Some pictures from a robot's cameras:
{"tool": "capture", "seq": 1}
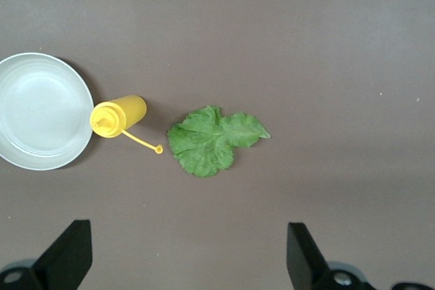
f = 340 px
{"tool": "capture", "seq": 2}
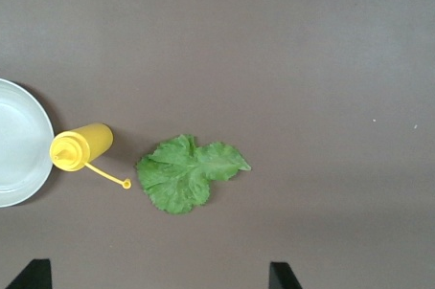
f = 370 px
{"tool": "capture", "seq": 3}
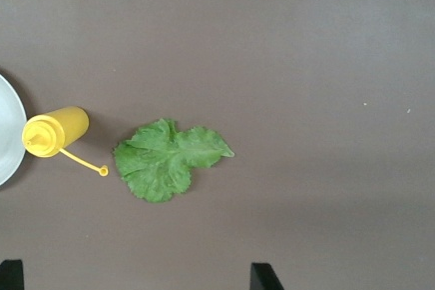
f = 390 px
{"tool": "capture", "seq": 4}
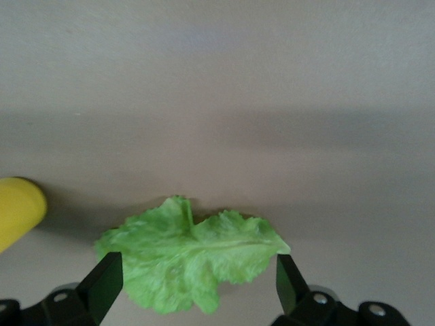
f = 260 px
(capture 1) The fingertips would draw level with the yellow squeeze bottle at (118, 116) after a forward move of 0.264 metres.
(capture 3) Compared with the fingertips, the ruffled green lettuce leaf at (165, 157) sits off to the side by 0.014 metres right.
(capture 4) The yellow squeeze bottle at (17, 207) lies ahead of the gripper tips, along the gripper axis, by 0.034 metres.
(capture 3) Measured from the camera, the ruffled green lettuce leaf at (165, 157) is 0.555 metres away.
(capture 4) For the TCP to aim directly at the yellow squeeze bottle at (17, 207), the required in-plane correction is 0.139 metres left and 0.024 metres up.
